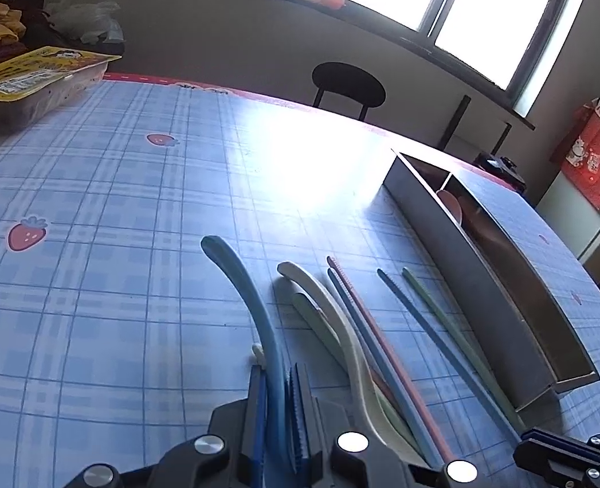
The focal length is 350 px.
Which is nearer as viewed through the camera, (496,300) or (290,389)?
(290,389)

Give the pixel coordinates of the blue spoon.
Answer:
(240,289)

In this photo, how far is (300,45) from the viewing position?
1.096 meters

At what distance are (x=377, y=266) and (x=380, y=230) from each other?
53mm

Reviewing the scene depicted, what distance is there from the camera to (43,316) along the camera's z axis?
4.98 inches

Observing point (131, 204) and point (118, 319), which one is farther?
point (131, 204)

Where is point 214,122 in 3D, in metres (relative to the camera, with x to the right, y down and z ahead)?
(-0.089, -0.132, 0.355)

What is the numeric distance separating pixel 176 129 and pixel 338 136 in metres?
0.225

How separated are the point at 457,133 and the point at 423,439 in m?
1.630

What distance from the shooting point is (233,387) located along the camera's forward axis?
139mm

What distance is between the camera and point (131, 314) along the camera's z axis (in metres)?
0.148

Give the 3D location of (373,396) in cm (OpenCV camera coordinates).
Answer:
(3.5, 6.9, 14.9)

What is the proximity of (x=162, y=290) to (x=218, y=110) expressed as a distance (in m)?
0.289

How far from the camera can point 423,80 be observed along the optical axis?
1288 millimetres

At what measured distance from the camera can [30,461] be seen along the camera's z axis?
0.261ft

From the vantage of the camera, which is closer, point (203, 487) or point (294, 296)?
point (203, 487)

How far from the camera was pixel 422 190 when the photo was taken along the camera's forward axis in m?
0.310

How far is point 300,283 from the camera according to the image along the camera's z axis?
187 mm
